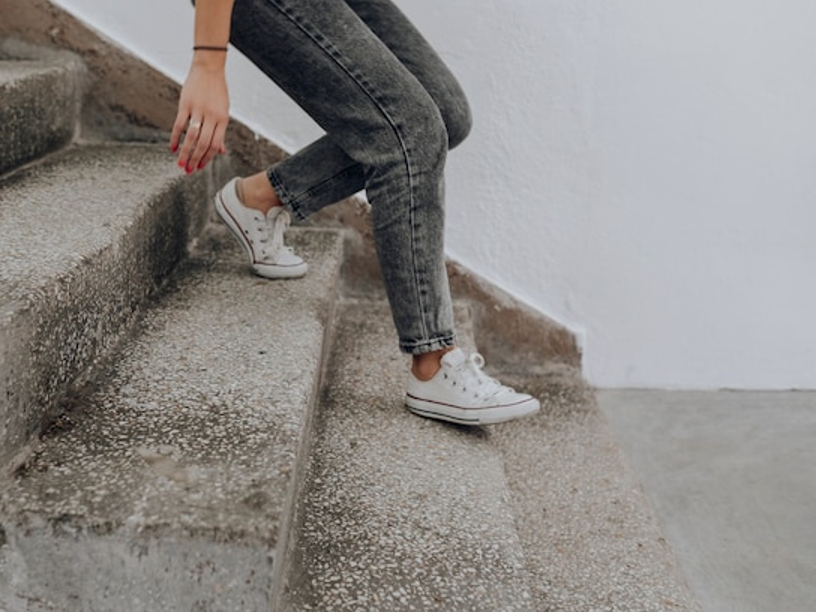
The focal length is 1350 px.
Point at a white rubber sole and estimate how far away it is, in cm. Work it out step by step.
Position in the image: (471, 413)
Endpoints: (408, 410), (537, 411)
Span in the image = √((537 − 408)² + (411 − 410)²) = 129 px
Physical span ≈ 25.6 cm
Depth = focal length × physical span ÷ span in the image = 1350 × 25.6 ÷ 129 = 267.9 cm
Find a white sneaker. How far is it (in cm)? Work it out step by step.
Position in the image: (467, 393)
Endpoints: (408, 384), (537, 405)
Span in the image = √((537 − 408)² + (405 − 384)²) = 131 px
Physical span ≈ 25.9 cm
Depth = focal length × physical span ÷ span in the image = 1350 × 25.9 ÷ 131 = 266.9 cm
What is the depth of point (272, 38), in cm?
247.0
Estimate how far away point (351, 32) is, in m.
2.46
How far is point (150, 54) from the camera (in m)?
3.24
